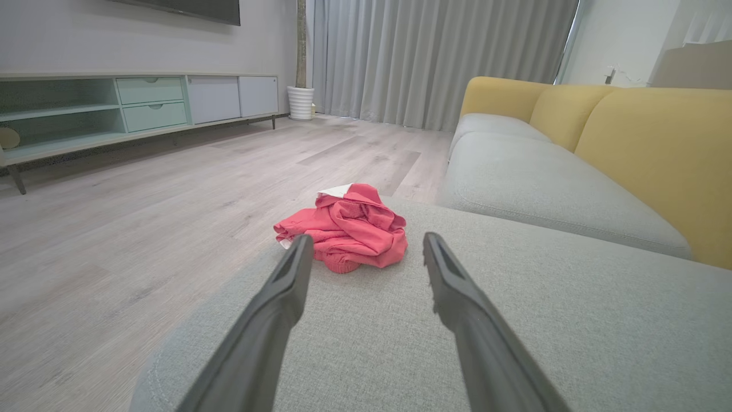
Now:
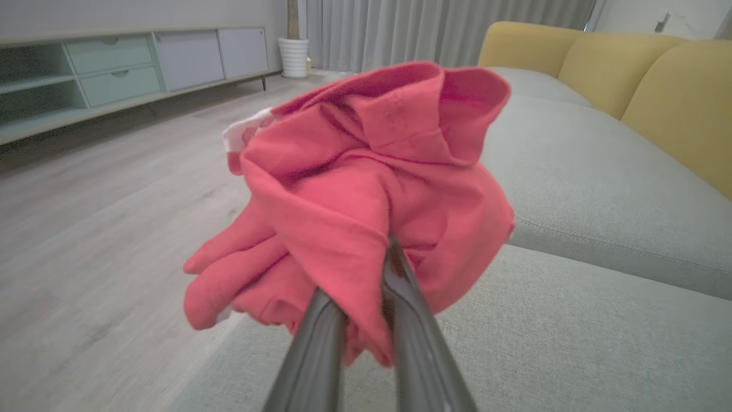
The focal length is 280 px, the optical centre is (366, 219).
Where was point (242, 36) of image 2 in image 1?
[258, 83]
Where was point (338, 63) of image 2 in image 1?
[339, 109]
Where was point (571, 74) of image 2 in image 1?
[539, 119]
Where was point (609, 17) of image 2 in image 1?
[571, 73]
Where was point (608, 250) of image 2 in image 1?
[529, 220]
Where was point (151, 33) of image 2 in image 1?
[185, 76]
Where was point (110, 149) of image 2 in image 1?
[141, 168]
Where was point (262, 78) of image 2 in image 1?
[272, 118]
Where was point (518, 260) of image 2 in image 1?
[456, 209]
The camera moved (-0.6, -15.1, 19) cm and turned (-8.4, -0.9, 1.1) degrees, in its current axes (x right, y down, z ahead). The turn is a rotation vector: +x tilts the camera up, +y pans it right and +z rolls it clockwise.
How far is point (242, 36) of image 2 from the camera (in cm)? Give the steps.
Same point in image 1: (258, 83)
Lens distortion: small
With the camera's turn undone = (258, 83) rotated by (8.4, 0.9, -1.1) degrees = (251, 31)
Parallax in x = 251 - 242 = 9 px, too small to triangulate
Depth by eye ≈ 205.1 cm
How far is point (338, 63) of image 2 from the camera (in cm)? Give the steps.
Same point in image 1: (339, 109)
Lens distortion: small
With the camera's turn undone = (339, 109) rotated by (8.4, 0.9, -1.1) degrees = (339, 59)
Parallax in y = 59 - 63 = -4 px, too small to triangulate
Depth by eye ≈ 359.6 cm
